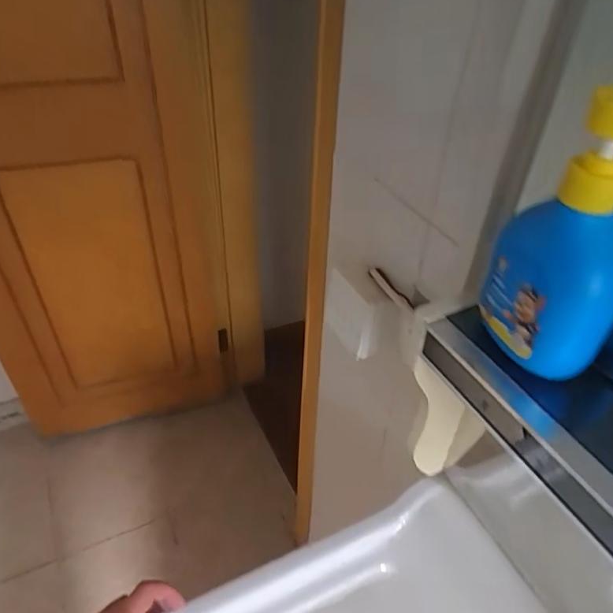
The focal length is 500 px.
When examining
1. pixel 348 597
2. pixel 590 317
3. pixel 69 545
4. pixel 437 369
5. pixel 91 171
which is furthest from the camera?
pixel 69 545

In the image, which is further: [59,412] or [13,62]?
[59,412]

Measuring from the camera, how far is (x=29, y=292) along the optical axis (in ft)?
4.21

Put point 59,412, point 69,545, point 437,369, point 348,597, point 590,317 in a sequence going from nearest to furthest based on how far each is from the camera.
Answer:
point 590,317, point 437,369, point 348,597, point 69,545, point 59,412

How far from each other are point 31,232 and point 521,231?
46.51 inches

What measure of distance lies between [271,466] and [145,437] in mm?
416

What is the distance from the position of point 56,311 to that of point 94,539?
0.66m

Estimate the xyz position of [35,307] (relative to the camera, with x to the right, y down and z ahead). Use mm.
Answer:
(-698, 4, 1312)

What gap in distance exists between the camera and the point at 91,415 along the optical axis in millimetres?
1603

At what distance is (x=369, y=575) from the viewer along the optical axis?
536mm

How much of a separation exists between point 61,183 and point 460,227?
0.96 metres

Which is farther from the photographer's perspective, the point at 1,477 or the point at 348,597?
the point at 1,477

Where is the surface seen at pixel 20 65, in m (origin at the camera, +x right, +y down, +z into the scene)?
(-0.549, -0.463, 0.999)

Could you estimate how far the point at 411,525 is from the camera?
0.56 meters

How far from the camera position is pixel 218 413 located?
1661 mm

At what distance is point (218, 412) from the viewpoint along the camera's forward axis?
166.3 cm

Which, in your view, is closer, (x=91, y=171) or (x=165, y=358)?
(x=91, y=171)

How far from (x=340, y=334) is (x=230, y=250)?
1.04 m

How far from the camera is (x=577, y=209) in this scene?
0.892ft

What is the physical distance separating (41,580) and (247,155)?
4.073 ft

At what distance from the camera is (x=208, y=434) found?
1.64 meters

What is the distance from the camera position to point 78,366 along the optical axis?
1.46m

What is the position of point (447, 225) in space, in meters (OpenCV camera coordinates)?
(0.152, -0.087, 0.547)
